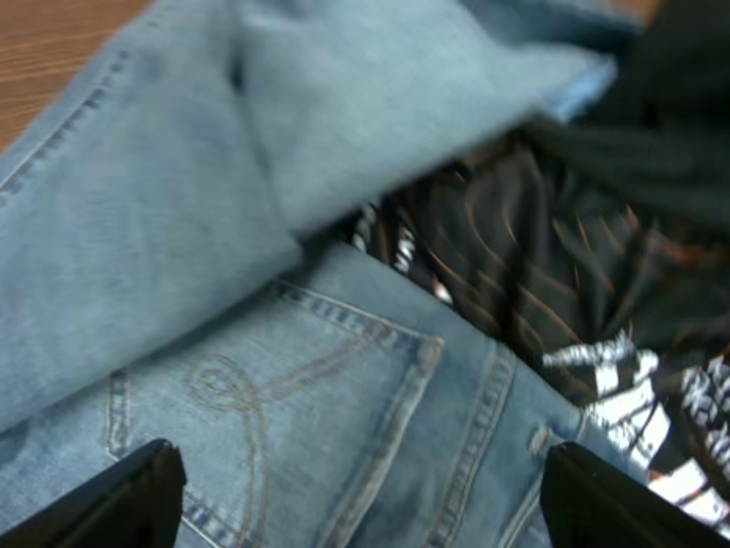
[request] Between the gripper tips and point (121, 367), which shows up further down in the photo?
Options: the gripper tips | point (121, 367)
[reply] the gripper tips
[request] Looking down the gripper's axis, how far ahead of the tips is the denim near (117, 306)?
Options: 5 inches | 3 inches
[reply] 5 inches
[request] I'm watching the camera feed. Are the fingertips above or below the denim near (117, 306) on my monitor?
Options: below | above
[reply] below
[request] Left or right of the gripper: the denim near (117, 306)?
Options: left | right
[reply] left
